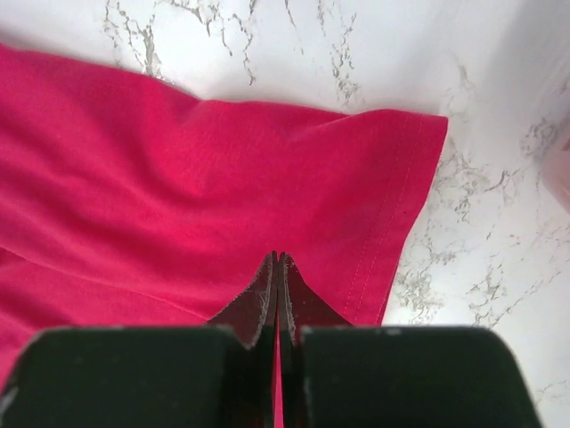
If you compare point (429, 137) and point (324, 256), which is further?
point (324, 256)

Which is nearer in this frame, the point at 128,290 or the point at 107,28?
the point at 107,28

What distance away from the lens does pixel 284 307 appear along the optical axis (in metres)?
0.090

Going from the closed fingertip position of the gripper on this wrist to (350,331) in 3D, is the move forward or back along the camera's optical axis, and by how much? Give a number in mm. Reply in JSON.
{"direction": "back", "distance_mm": 115}

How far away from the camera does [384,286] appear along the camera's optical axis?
20.0 centimetres

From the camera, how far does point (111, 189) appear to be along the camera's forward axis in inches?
7.20

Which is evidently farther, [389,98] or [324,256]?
[324,256]

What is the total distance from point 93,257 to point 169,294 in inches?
1.82

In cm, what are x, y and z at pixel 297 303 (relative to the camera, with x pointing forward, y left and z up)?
(9.2, -0.4, -2.3)

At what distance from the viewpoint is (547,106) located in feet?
0.558

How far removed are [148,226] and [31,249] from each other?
67mm

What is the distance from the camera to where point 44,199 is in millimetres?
184

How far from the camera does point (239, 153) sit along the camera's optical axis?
17.1cm

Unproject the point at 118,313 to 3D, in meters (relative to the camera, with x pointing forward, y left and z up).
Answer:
(0.221, 0.105, -0.063)

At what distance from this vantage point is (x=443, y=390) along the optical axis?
30 millimetres

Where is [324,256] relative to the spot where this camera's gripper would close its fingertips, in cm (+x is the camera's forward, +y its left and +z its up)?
(4.6, -2.5, -0.2)

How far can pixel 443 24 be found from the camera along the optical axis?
160 mm

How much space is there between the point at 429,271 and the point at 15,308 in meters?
0.259

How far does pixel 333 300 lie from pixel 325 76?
123 mm

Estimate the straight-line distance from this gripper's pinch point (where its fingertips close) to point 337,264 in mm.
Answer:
58

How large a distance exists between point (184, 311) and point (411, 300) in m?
0.139

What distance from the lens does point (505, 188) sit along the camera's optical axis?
185mm

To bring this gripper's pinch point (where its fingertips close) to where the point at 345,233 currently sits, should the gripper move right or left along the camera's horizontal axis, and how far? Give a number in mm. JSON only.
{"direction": "right", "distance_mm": 36}

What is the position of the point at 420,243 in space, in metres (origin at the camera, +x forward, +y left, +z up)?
(0.198, -0.078, -0.017)

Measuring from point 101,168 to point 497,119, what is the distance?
20.3 cm
